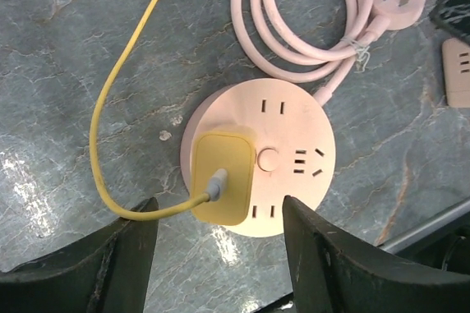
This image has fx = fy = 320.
An arrow in the image starts at the yellow plug seen at (227, 149) and ends at the socket seen at (462, 59). Ignoring vertical movement, which way does it point, right or left?
=> Right
If you cropped rows off the bottom of the photo one at a time, which of the socket seen at (462, 59) or the yellow plug seen at (227, 149) would disappear first?
=> The yellow plug
If the arm was aimed at the socket seen at (462, 59) but stopped at the yellow plug seen at (227, 149), on which side of its target did it miss, left or right?
=> Left
